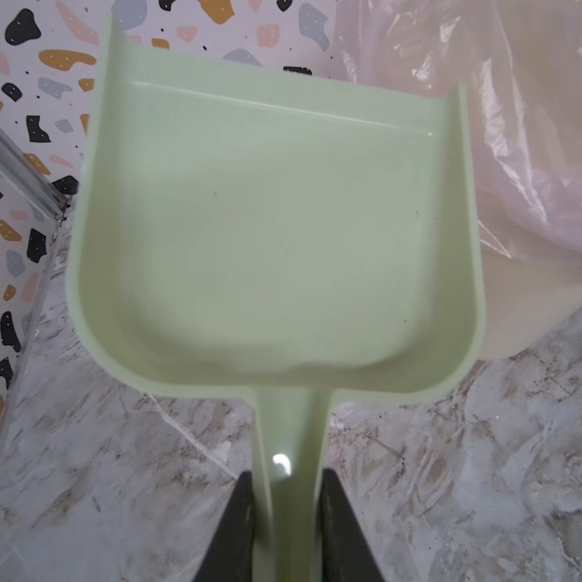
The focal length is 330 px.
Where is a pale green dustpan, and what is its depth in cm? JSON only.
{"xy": [275, 267], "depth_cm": 11.7}
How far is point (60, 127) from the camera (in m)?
0.495
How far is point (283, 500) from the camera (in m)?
0.078
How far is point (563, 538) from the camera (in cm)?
24.8
